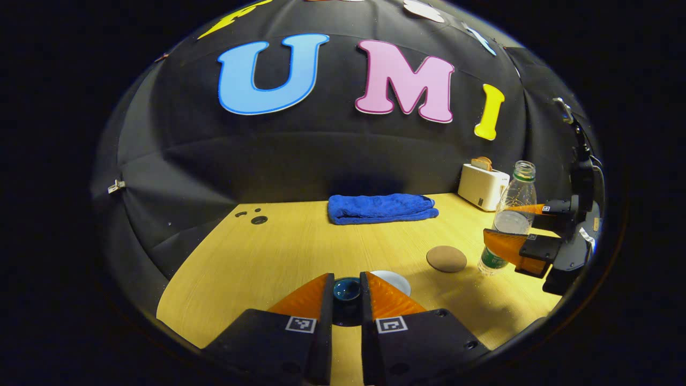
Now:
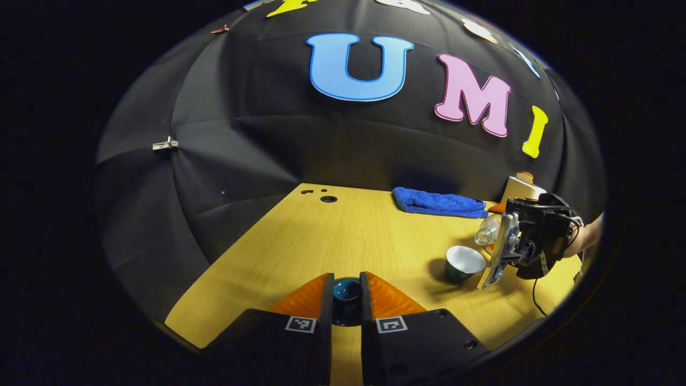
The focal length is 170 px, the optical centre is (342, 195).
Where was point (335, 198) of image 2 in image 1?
[266, 218]
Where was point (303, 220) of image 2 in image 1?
[230, 248]
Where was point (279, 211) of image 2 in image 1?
[211, 239]
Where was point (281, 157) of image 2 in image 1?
[211, 182]
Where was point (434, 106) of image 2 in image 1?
[354, 102]
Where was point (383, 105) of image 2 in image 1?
[296, 112]
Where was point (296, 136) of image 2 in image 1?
[219, 159]
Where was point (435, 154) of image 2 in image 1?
[366, 155]
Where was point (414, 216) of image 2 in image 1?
[347, 228]
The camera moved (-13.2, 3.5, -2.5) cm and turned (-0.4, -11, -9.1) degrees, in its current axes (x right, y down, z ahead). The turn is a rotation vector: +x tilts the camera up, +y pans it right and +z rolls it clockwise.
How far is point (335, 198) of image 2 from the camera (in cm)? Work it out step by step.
In image 1: (266, 218)
Lens distortion: too large to triangulate
Depth by eye ≈ 55.4 cm
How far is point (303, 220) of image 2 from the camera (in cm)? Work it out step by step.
In image 1: (230, 248)
Lens distortion: too large to triangulate
Depth by eye ≈ 41.2 cm
